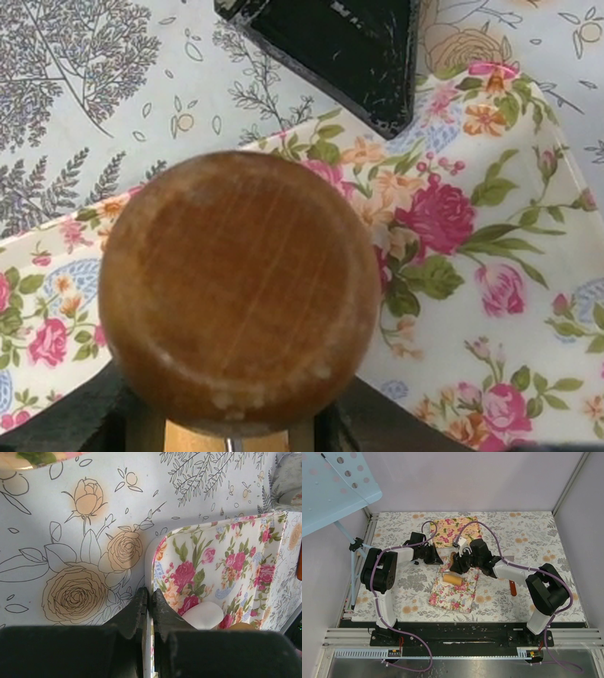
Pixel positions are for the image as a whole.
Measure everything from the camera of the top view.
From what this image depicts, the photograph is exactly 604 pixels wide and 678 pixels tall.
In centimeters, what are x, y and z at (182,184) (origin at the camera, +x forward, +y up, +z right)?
(8.9, 0.6, -1.7)

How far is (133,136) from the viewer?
26.9 cm

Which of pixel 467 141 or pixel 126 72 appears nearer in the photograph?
pixel 467 141

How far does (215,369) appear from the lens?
0.269ft

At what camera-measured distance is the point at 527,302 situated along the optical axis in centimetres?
22.7

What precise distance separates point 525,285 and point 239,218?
0.546 ft

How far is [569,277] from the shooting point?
22.7cm

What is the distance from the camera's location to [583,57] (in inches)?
9.73

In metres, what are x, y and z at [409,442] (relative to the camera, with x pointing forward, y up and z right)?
(0.081, -0.028, 0.013)

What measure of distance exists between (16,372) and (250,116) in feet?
0.479

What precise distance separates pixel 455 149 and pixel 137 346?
0.184 m

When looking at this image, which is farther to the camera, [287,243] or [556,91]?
[556,91]

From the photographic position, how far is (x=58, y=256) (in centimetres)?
26.0

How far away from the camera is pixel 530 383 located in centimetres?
22.1

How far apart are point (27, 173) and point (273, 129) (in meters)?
0.114

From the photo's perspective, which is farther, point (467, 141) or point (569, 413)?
point (467, 141)

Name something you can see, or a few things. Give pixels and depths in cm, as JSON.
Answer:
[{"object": "wooden roller", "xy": [240, 290], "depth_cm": 8.5}]

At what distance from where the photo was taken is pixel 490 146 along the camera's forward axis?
0.242 meters
